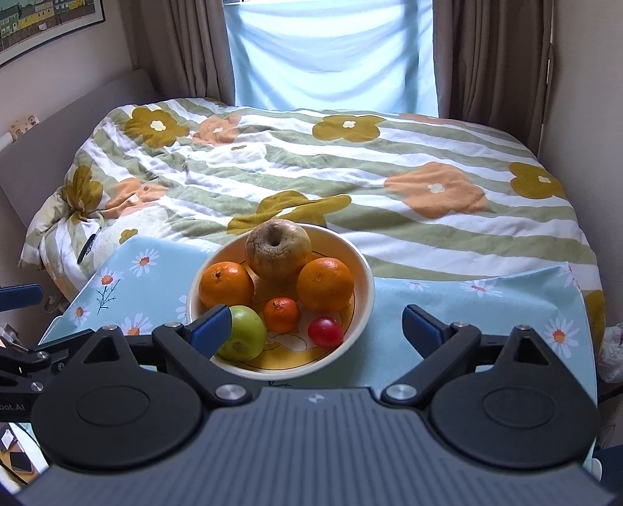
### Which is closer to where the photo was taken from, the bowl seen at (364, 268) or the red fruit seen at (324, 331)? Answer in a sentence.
Of the two, the bowl seen at (364, 268) and the red fruit seen at (324, 331), the one nearest the camera is the red fruit.

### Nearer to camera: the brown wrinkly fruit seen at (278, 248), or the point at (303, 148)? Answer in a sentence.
Weighing the brown wrinkly fruit seen at (278, 248) against the point at (303, 148) for camera distance, the nearer is the brown wrinkly fruit seen at (278, 248).

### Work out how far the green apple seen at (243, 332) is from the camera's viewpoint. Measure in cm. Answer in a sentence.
The camera's distance to the green apple seen at (243, 332) comes out to 24.3 centimetres.

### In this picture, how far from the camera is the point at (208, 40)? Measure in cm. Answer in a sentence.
The estimated depth of the point at (208, 40) from the camera is 120.8 centimetres.

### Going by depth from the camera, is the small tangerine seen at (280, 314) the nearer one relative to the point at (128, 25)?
yes

